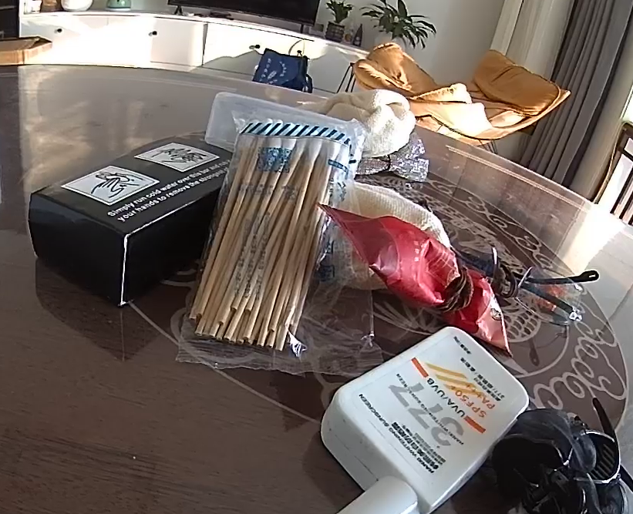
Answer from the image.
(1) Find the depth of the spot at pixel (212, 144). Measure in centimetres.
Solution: approximately 27.0 cm
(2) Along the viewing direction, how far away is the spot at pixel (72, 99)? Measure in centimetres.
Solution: approximately 41.9 cm
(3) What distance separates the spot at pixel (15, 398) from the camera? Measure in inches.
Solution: approximately 5.1 in
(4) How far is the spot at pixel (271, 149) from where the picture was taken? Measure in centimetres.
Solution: approximately 21.8 cm
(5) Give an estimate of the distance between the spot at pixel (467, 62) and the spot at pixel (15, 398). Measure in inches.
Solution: approximately 129.3 in
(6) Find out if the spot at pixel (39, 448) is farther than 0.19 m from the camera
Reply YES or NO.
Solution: NO
